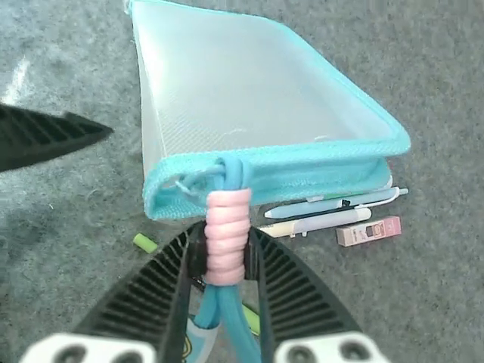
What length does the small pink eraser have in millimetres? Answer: 63 mm
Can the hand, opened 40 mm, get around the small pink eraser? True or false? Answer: true
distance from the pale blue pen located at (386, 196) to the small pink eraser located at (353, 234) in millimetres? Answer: 52 mm
